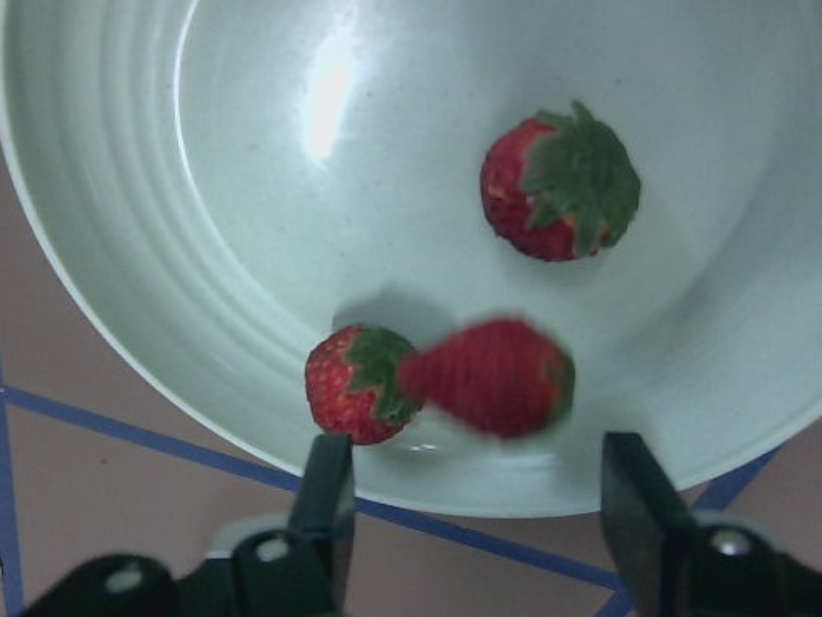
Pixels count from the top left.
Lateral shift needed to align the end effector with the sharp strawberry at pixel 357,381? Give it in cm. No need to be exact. Just about 3 cm left.
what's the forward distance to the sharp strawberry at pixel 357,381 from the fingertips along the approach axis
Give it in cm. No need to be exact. Looks like 4 cm.
